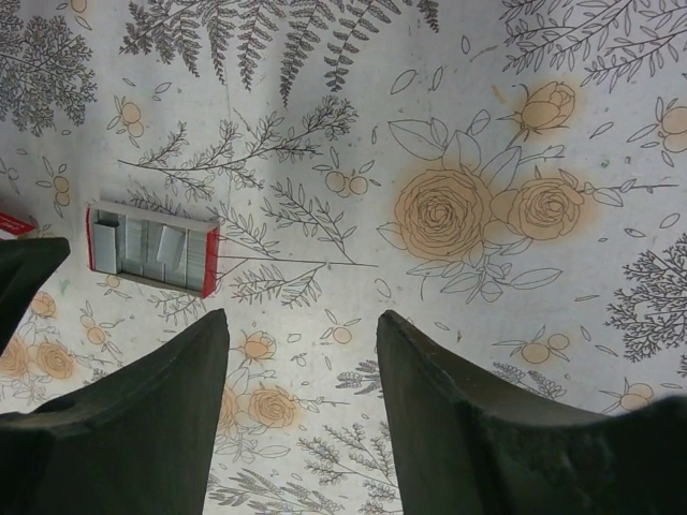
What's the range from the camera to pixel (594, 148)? 187 millimetres
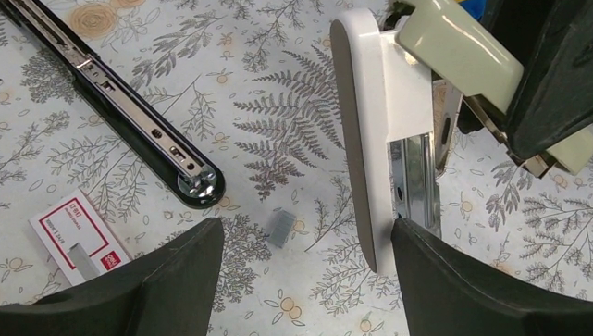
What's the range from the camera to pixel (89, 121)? 322 millimetres
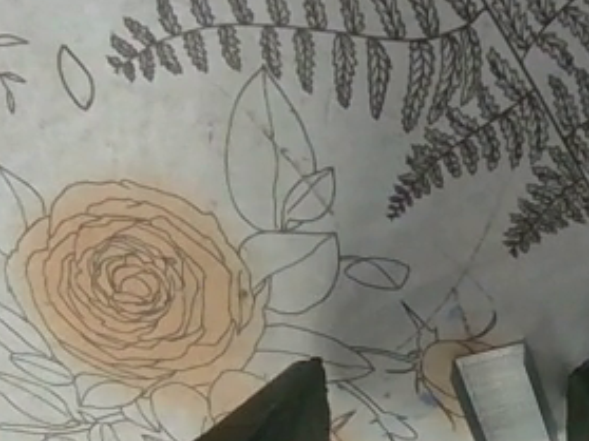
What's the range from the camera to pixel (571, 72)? 123 millimetres
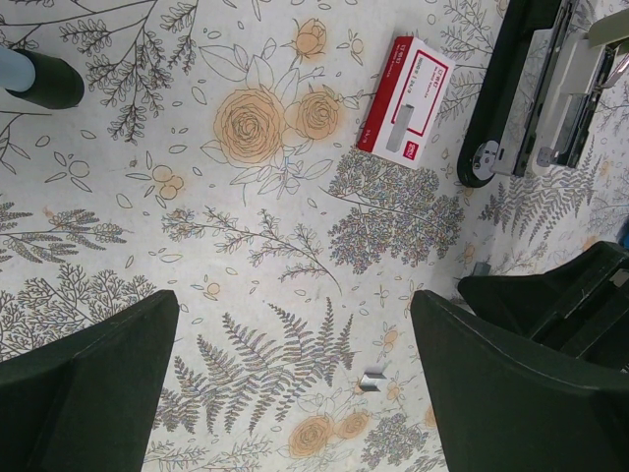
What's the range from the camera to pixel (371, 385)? 340 millimetres
